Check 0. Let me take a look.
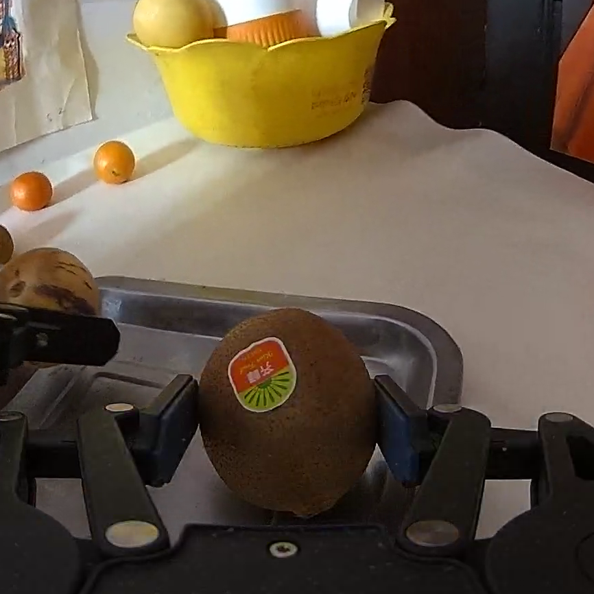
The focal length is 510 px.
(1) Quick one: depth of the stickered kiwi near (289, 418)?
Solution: 11.5 cm
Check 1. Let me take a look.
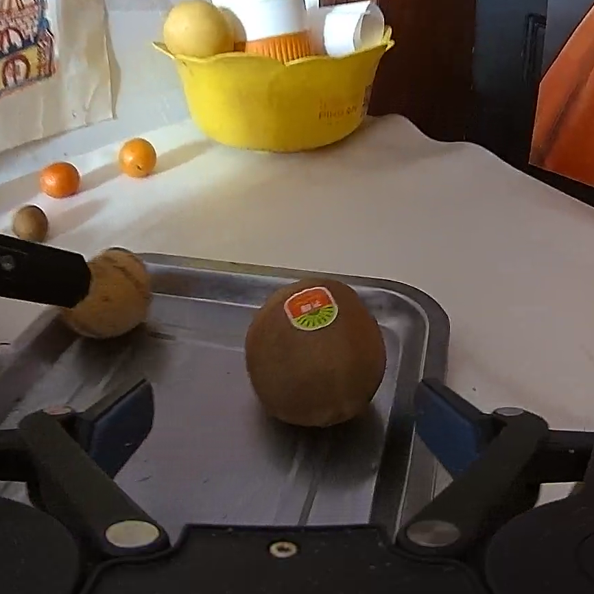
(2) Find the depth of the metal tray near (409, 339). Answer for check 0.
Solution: 19.8 cm
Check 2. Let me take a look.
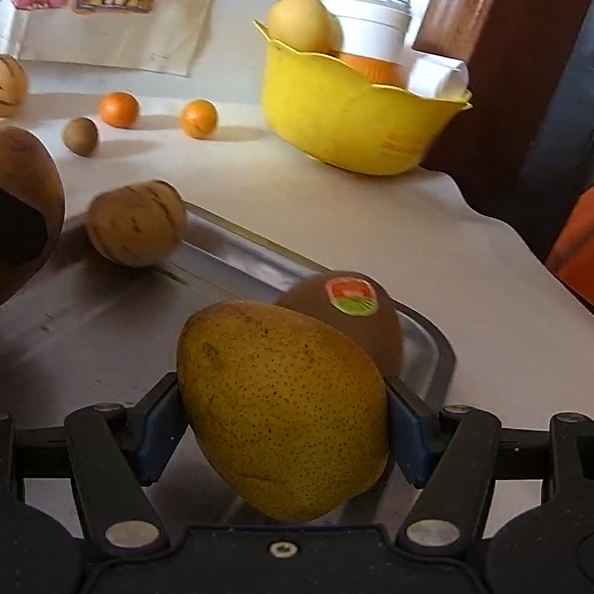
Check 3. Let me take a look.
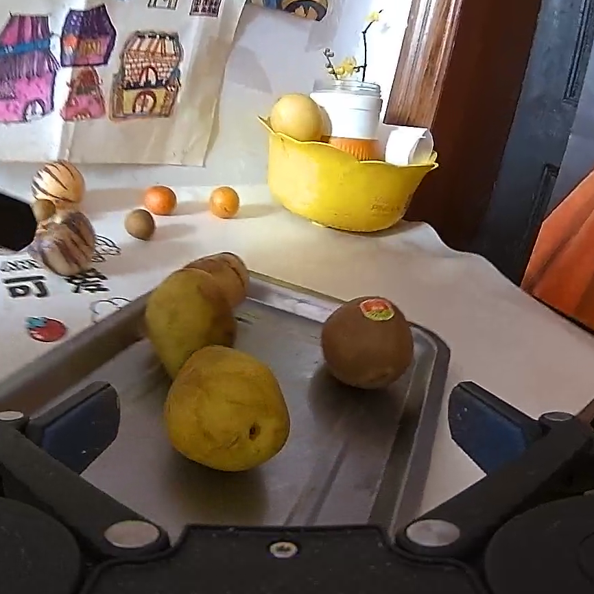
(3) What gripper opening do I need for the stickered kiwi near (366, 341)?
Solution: 5.4 cm
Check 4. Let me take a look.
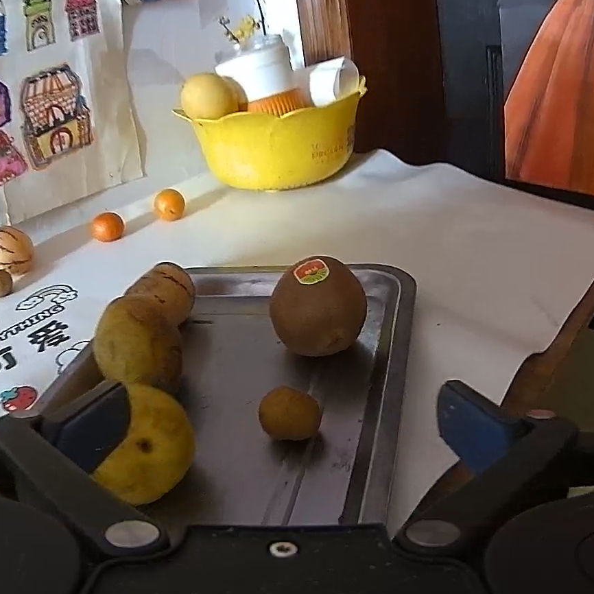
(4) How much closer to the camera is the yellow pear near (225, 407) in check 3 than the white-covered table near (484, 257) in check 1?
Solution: 10.7 cm
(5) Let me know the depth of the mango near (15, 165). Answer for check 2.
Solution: 15.2 cm
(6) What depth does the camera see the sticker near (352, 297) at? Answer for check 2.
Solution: 19.4 cm
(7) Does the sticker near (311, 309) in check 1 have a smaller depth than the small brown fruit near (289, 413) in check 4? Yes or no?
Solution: Yes
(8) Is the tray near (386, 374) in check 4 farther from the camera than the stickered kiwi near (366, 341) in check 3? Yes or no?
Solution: No
